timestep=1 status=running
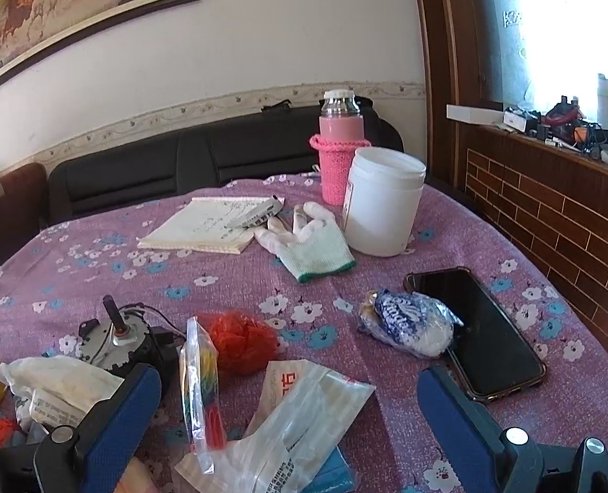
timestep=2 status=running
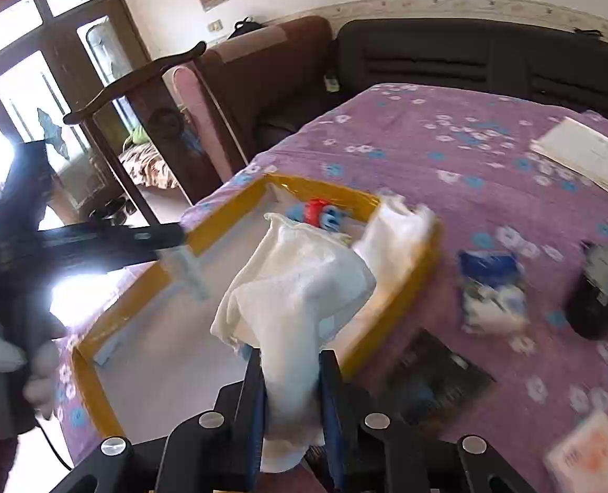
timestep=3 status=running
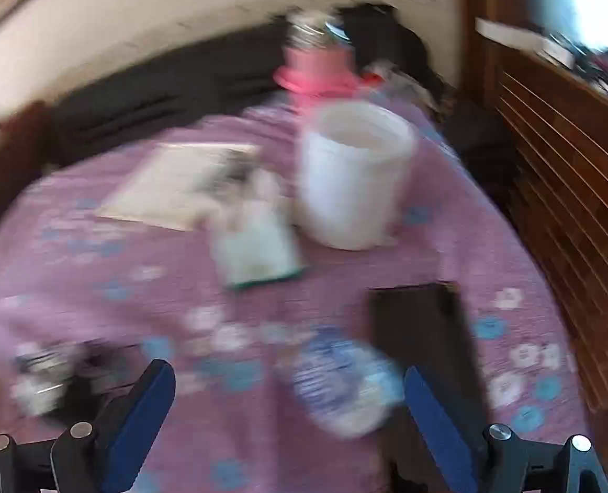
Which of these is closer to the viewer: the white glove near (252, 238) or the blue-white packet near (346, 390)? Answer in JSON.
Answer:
{"answer": "blue-white packet"}
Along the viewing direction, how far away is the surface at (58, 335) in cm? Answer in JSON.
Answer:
{"answer_cm": 25.4}
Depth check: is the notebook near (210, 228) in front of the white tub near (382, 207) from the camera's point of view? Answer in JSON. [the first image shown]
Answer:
{"answer": false}
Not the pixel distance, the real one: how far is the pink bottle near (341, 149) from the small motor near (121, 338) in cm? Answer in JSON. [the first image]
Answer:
{"answer_cm": 38.0}
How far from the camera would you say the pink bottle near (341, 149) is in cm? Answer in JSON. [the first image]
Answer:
{"answer_cm": 45.5}
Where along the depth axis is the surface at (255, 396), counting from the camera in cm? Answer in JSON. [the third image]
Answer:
{"answer_cm": 20.1}
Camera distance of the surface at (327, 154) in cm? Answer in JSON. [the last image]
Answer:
{"answer_cm": 22.8}
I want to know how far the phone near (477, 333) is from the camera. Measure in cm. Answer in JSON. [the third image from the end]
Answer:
{"answer_cm": 22.9}
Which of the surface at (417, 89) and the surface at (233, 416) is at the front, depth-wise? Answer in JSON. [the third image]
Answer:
{"answer": "surface at (233, 416)"}
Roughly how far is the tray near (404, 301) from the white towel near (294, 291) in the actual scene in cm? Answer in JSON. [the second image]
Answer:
{"answer_cm": 13.3}
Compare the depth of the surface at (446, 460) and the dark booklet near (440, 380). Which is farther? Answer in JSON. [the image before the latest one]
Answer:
{"answer": "dark booklet near (440, 380)"}
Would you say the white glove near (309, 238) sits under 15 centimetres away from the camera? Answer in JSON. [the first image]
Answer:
{"answer": false}
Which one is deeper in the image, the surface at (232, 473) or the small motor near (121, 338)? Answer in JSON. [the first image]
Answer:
{"answer": "small motor near (121, 338)"}
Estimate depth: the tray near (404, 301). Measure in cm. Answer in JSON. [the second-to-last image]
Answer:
{"answer_cm": 23.9}
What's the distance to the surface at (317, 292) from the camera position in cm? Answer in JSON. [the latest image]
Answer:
{"answer_cm": 25.4}
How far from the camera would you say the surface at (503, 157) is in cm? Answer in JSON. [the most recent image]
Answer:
{"answer_cm": 87.5}
